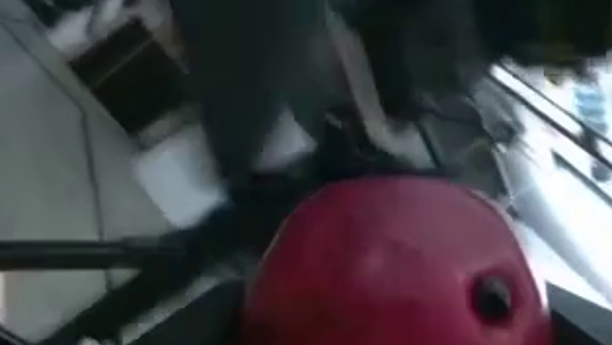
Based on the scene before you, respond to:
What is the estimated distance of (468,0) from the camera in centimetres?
18.3

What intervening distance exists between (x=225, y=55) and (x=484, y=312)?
0.070m

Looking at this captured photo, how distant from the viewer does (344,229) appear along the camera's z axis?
0.299 ft

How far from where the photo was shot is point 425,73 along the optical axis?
0.615ft

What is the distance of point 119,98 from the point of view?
16.771 feet

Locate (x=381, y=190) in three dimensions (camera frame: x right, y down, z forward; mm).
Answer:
(11, 3, 95)

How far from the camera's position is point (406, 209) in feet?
0.297

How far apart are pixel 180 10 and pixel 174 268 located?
510 millimetres

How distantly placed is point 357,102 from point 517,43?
0.166 feet

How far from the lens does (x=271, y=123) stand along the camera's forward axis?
11.2cm

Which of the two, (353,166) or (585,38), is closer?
(585,38)

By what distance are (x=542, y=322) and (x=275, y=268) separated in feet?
0.127

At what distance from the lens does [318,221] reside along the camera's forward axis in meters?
0.094

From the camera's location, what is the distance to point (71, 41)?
4.911m

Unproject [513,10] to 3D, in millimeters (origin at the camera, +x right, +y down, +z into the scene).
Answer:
(60, -46, 180)

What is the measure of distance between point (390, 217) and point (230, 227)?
1.747 feet

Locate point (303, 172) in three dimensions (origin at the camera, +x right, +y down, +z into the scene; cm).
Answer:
(-0.1, 0.0, 21.4)

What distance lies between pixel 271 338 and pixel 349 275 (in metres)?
0.015

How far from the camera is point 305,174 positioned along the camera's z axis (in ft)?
0.702
